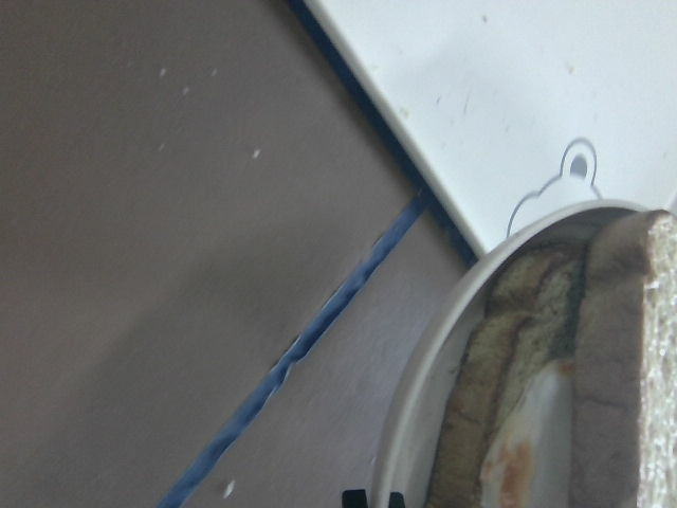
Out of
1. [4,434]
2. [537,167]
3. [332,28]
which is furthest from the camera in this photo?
[537,167]

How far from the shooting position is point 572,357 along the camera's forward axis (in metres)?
0.148

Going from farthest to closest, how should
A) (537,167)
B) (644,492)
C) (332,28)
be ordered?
(537,167)
(332,28)
(644,492)

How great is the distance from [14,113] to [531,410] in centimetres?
18.7

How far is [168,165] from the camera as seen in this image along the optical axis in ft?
0.603

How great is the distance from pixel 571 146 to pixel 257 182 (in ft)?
0.674

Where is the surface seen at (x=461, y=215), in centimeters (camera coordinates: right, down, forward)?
(6.5, -2.2, 26.2)

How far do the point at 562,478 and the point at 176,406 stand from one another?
0.142 meters

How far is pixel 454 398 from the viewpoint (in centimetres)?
17.0

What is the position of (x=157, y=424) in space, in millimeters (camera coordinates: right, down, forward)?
(-72, 67, 195)

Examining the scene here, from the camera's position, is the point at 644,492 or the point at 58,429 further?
the point at 58,429

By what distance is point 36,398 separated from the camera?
171mm

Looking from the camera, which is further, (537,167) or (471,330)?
(537,167)

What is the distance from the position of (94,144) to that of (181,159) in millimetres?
30

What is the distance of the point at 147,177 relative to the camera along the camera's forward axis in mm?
181

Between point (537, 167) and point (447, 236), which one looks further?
point (537, 167)

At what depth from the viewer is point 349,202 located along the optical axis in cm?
22.8

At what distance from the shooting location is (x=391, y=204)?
0.789 ft

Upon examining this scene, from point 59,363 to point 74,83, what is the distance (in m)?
0.097

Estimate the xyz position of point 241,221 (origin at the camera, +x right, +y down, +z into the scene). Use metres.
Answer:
(-0.040, -0.014, 0.202)

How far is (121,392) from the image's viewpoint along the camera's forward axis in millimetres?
186

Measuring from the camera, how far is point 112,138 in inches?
6.80

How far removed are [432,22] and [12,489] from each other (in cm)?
25.5
